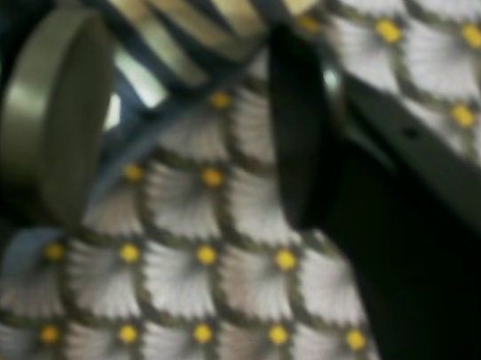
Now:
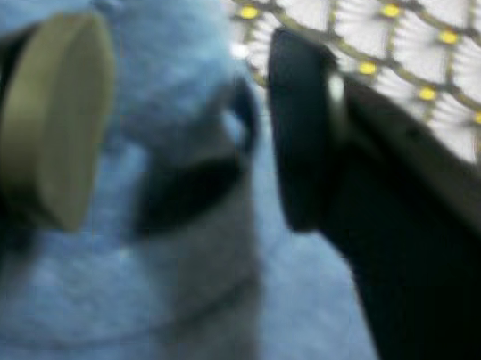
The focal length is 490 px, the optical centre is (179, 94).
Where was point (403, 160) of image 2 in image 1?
on the gripper
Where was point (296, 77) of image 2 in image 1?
on the gripper
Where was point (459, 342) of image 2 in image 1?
on the gripper
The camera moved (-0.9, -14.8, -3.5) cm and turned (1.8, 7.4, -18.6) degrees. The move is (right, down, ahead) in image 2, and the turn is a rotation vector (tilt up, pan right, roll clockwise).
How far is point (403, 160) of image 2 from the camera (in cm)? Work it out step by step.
In image 1: it moves with the camera, so can't triangulate
Depth: about 7.1 cm
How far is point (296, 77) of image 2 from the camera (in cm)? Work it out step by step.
In image 1: it moves with the camera, so can't triangulate
Depth: about 9.8 cm
